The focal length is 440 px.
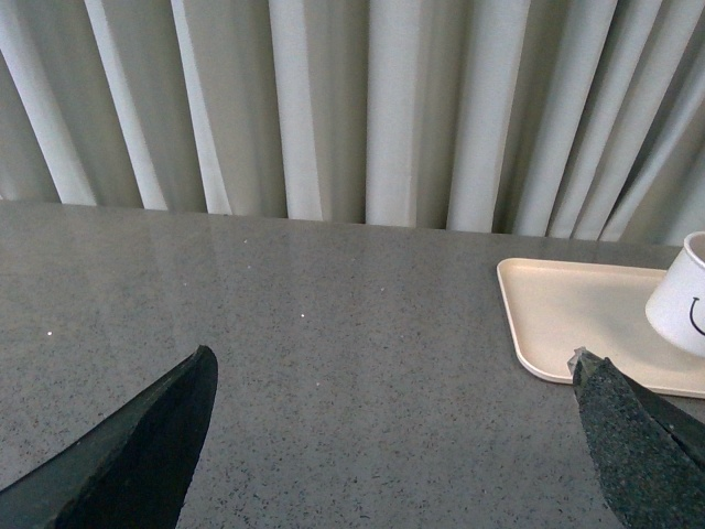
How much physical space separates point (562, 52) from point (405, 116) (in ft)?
0.68

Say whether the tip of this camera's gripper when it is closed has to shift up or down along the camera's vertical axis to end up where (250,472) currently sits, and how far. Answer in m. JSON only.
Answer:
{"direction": "down", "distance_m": 0.132}

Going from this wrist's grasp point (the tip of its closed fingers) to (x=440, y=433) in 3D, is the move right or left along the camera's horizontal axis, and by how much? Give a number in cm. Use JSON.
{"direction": "right", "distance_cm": 6.5}

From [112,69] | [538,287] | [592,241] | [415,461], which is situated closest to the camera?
[415,461]

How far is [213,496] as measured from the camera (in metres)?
0.32

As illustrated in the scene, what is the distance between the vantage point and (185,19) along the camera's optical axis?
0.54 meters

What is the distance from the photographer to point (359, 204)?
0.73 meters

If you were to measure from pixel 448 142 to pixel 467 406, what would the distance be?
1.332 ft

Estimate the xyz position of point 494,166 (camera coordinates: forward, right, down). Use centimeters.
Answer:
(62.8, 20.3, -14.9)

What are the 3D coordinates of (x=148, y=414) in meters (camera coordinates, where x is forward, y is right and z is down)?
(0.075, -0.035, 0.025)

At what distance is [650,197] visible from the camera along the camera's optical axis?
0.65 m

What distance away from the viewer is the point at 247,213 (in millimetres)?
747

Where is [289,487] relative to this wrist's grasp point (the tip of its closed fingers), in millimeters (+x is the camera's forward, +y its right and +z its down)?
(222, -55, 139)

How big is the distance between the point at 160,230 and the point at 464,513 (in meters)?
0.58

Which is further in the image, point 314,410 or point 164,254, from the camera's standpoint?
point 164,254

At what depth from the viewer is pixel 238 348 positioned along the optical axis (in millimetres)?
454

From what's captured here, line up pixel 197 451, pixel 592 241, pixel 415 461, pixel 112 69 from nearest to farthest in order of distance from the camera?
pixel 197 451, pixel 415 461, pixel 112 69, pixel 592 241

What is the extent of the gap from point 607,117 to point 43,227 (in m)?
0.84

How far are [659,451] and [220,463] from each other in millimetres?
329

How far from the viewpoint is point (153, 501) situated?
7.5 centimetres

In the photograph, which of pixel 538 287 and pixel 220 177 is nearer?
pixel 538 287

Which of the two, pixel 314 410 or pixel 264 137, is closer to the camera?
pixel 314 410

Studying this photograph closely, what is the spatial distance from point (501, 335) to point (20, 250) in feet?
2.20

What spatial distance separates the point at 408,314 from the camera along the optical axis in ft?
1.67

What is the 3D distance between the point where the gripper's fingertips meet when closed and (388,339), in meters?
0.37

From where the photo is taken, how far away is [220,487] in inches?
12.72

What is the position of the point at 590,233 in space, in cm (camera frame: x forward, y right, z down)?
(67.2, 36.8, -5.9)
